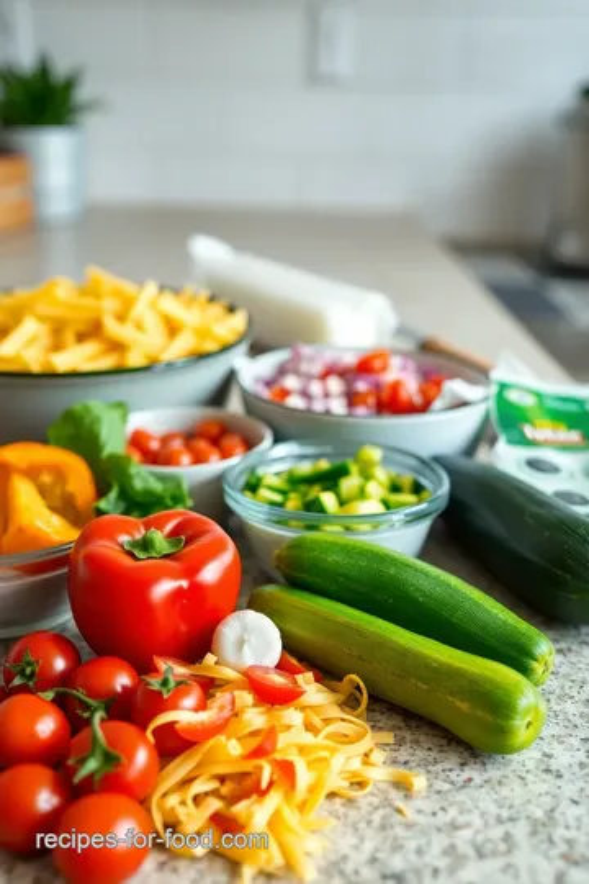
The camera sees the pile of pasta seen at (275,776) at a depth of 77.6cm.
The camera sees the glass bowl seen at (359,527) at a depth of 93.4cm.
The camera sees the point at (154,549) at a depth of 85.6cm.
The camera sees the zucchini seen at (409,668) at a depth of 83.4cm.
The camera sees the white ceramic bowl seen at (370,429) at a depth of 104.4cm.
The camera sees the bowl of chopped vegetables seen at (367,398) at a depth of 108.5cm.
